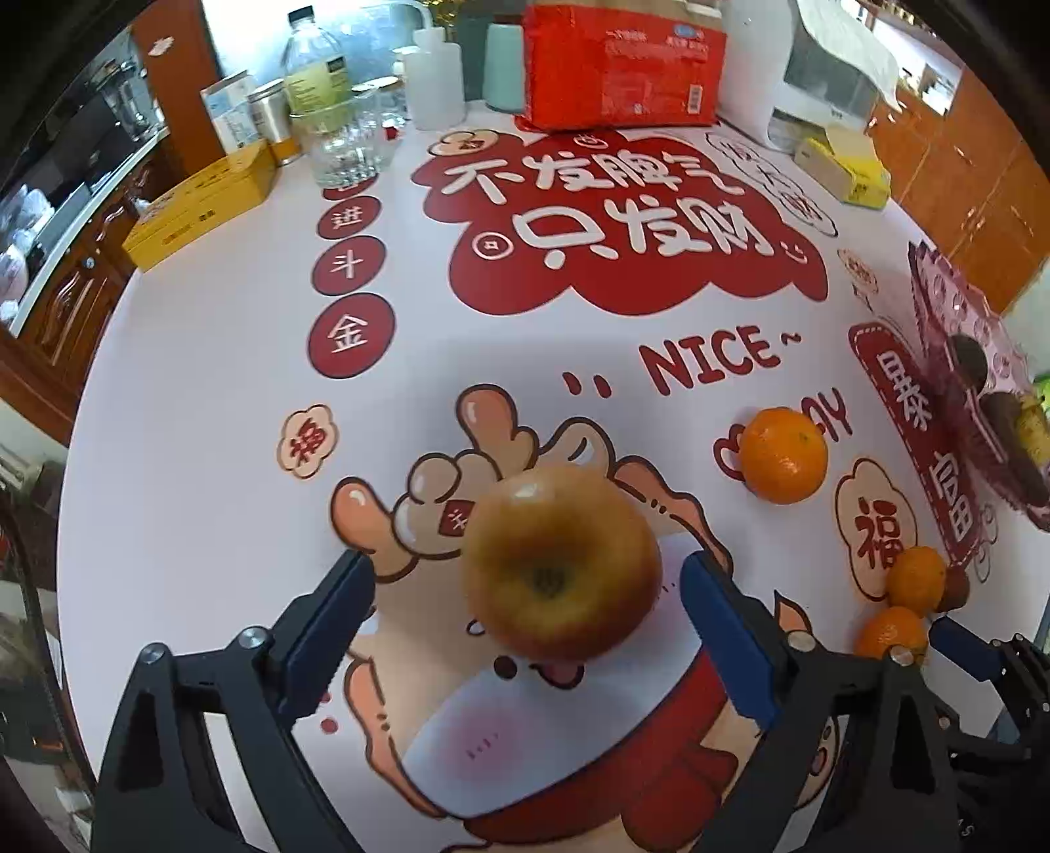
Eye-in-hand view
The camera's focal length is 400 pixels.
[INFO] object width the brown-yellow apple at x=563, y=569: 5.8 cm
